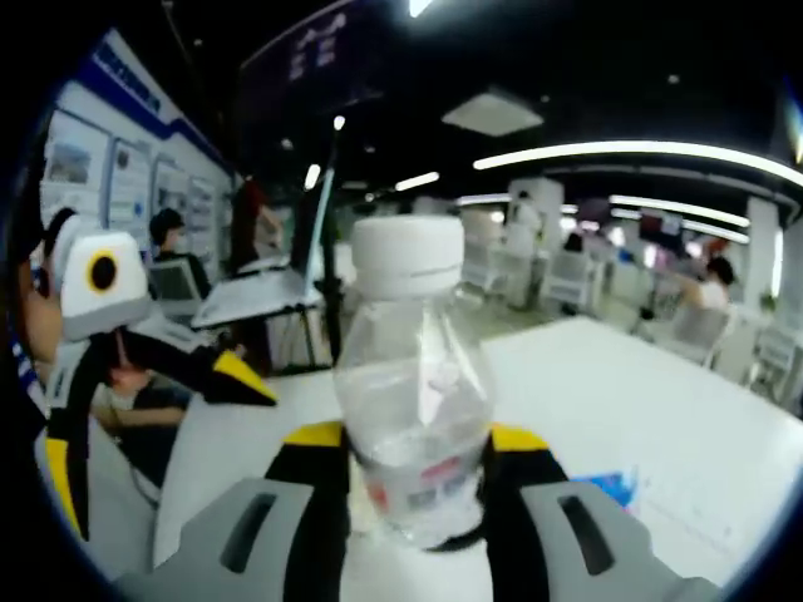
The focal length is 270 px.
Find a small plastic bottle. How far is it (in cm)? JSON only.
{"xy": [410, 373], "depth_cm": 7.1}
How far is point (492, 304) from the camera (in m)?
3.165
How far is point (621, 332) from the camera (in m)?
0.702
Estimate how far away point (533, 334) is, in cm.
71.4
